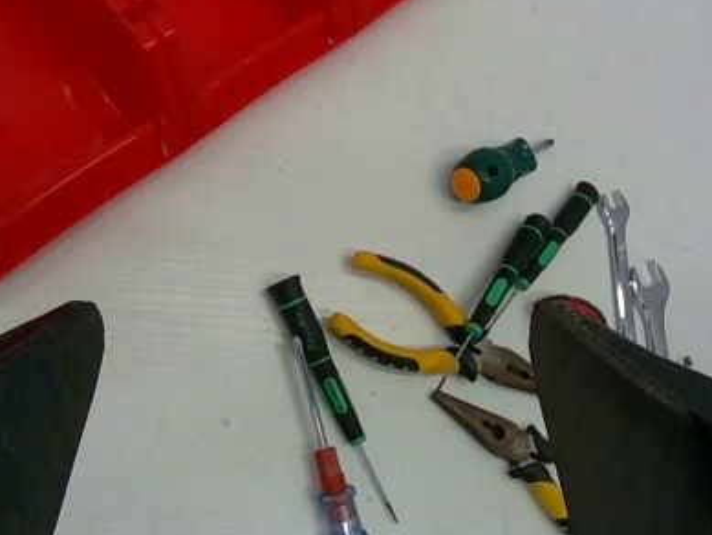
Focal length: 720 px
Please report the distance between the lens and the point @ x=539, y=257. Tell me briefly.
About 17.8 inches.
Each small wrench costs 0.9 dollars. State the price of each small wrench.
0.9 dollars
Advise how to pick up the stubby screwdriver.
Grip it around its thick handle and keep clear of the metal tip.
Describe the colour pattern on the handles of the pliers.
yellow with black sections
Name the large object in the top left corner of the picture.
a red plastic tray
